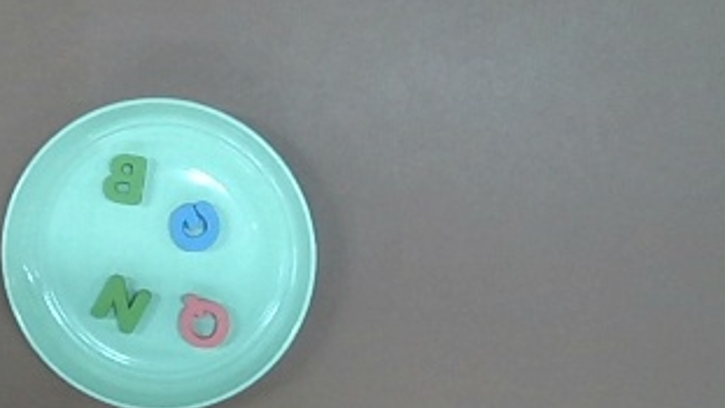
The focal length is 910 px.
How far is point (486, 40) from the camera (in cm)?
56.1
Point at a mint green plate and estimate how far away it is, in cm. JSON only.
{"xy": [159, 255], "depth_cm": 58.9}
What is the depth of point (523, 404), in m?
0.602
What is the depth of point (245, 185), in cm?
57.7
